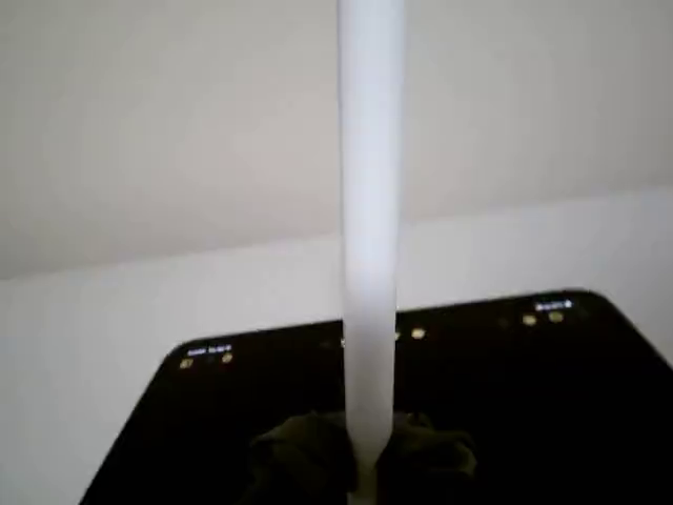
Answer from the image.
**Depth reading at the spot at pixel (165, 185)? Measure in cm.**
roughly 30.7 centimetres

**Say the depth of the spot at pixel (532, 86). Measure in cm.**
roughly 24.9 centimetres

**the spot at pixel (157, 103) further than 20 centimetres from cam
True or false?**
true

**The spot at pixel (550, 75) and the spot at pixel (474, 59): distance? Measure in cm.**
roughly 5.2 centimetres

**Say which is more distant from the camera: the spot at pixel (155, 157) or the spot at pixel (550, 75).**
the spot at pixel (155, 157)

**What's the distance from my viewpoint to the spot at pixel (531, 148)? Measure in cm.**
roughly 26.5 centimetres

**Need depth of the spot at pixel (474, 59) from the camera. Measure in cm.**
roughly 24.7 centimetres

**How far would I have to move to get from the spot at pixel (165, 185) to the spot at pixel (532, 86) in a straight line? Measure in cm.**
roughly 28.4 centimetres

